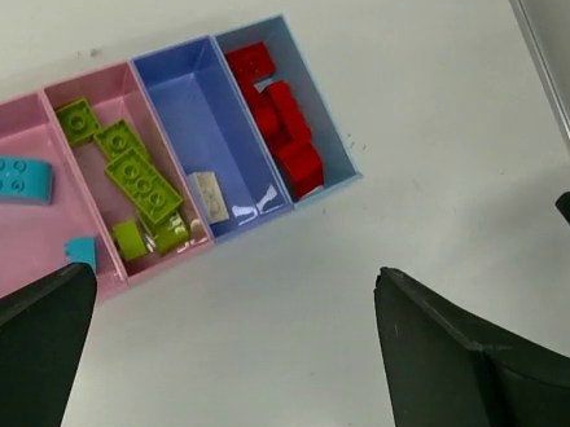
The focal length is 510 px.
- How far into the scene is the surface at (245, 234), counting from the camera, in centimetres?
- It's roughly 49.0 centimetres from the lens.
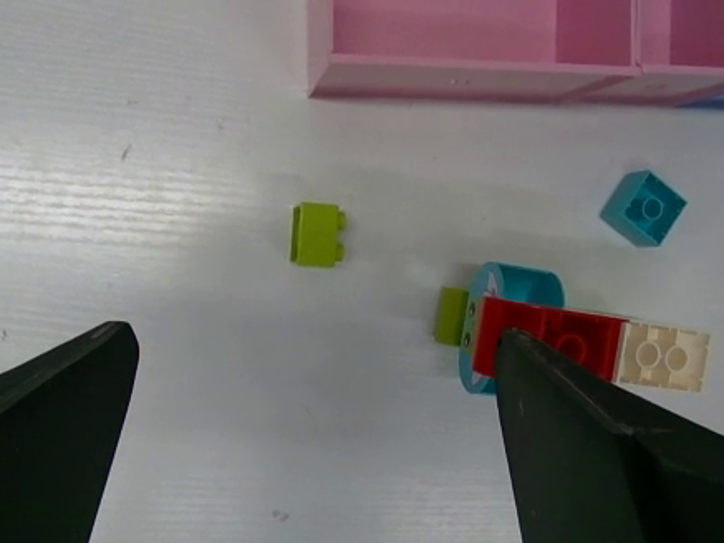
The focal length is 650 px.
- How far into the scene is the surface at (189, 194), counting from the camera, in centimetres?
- It's roughly 33.8 centimetres from the lens.
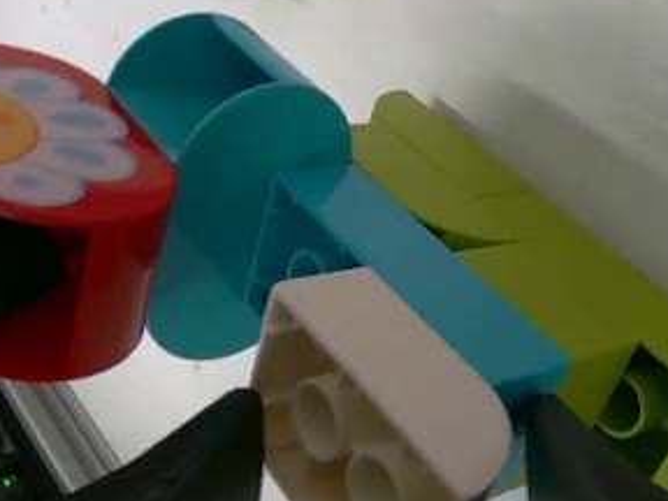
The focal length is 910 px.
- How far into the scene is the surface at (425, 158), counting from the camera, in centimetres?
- It's roughly 20.1 centimetres from the lens.
